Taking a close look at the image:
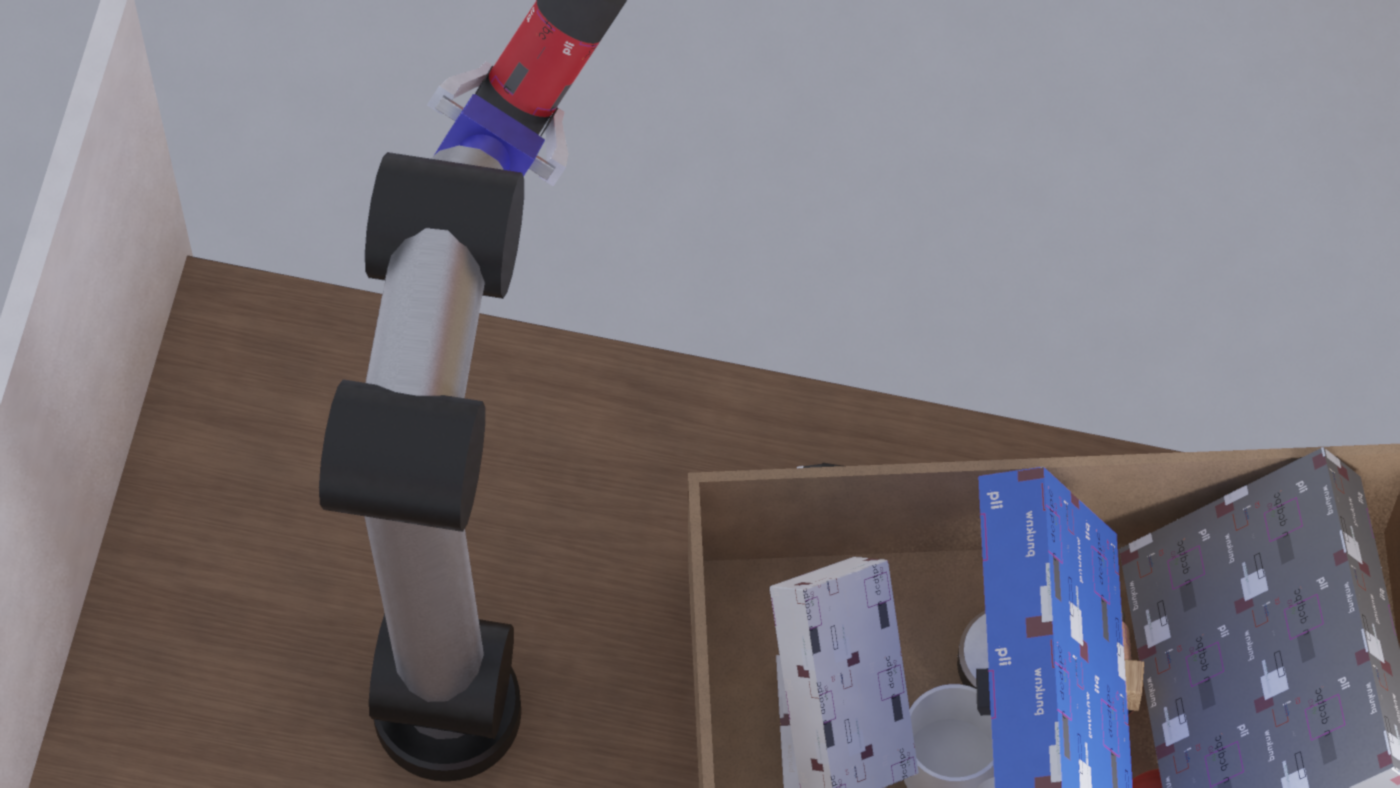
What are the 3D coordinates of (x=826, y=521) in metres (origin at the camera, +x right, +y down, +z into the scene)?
(0.105, 0.106, 3.615)

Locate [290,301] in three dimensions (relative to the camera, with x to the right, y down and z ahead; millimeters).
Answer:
(-356, -80, 3785)

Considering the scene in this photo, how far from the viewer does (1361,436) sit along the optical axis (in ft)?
14.851

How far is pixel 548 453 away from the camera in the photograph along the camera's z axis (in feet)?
12.222

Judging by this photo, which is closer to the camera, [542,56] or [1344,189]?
[542,56]

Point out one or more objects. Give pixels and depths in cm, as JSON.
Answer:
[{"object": "bottle", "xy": [547, 57], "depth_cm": 341.9}]

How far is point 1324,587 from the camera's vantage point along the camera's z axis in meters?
3.460

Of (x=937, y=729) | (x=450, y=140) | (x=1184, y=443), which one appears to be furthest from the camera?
(x=1184, y=443)

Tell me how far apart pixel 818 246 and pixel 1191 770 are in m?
1.267

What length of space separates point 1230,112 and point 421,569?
1.720 meters

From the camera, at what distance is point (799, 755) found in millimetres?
3467

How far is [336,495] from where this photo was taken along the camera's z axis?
3.072 metres

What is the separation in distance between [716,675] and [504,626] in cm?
21.0

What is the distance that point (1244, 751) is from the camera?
3.440 metres

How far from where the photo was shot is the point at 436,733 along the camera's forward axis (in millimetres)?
3567

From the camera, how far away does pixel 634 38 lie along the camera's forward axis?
472.3cm

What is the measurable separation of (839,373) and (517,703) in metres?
1.043

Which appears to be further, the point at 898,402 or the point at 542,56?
the point at 898,402
